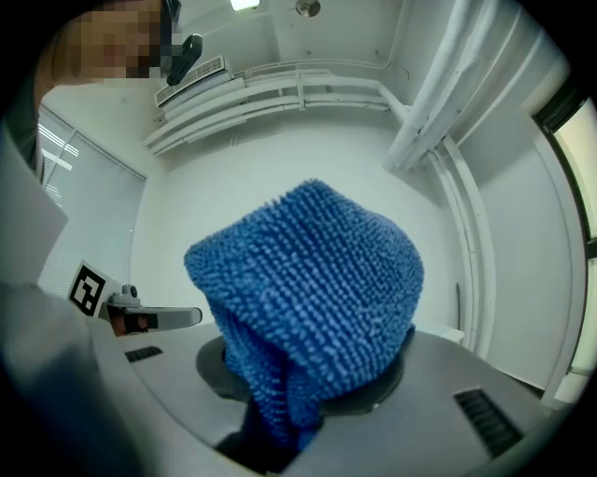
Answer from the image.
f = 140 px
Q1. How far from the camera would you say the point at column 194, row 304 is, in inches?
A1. About 42.2 inches

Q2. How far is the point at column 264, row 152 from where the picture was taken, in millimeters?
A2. About 1368 millimeters

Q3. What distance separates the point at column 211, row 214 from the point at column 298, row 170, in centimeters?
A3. About 96.4 centimeters

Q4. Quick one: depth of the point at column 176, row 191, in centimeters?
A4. About 139.5 centimeters

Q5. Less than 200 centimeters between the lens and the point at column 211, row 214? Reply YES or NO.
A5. YES

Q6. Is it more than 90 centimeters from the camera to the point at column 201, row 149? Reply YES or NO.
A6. YES

